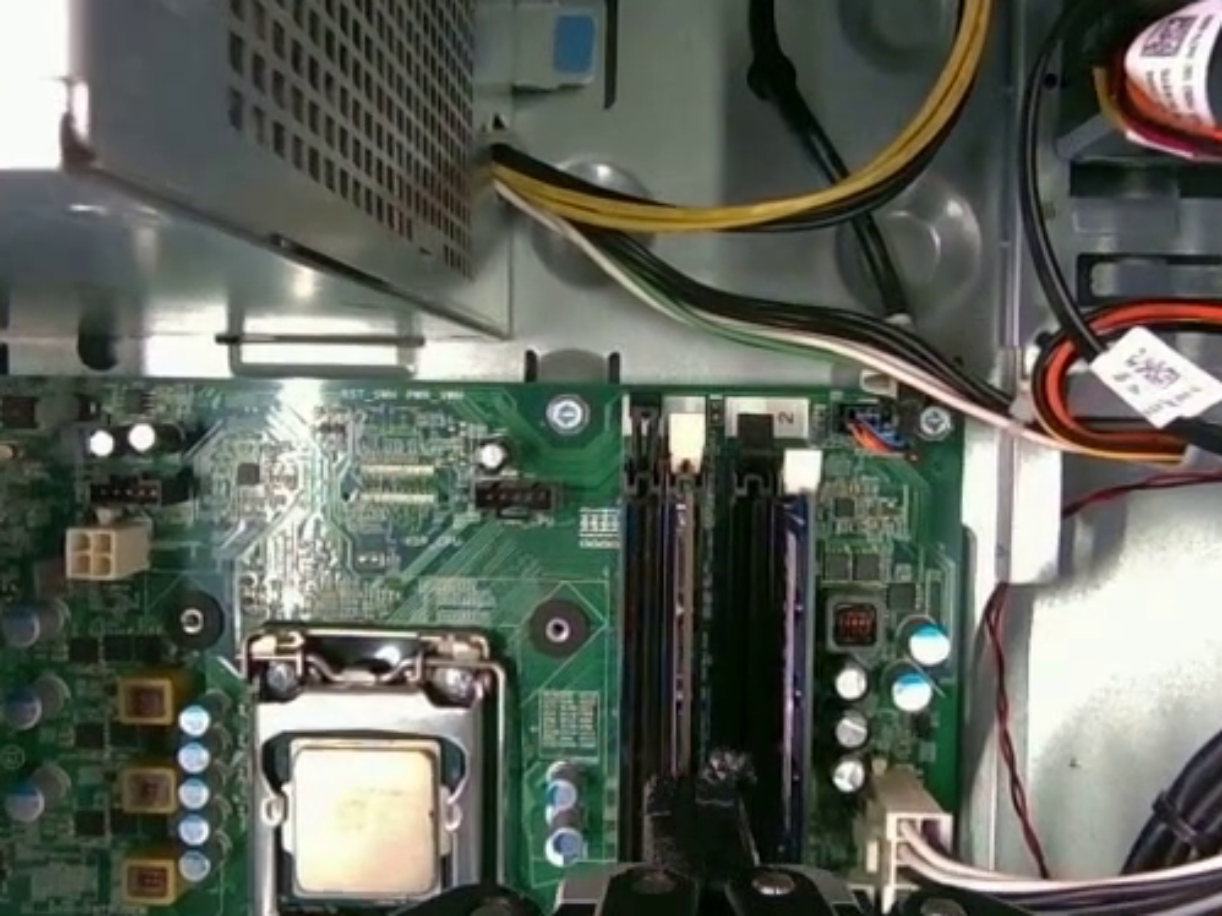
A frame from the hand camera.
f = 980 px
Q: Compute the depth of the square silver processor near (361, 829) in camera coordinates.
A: 19.2cm
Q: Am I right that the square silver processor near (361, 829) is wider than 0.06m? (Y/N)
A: N
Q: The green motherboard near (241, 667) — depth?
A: 19.6cm
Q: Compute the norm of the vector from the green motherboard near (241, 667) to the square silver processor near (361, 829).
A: 4.1cm
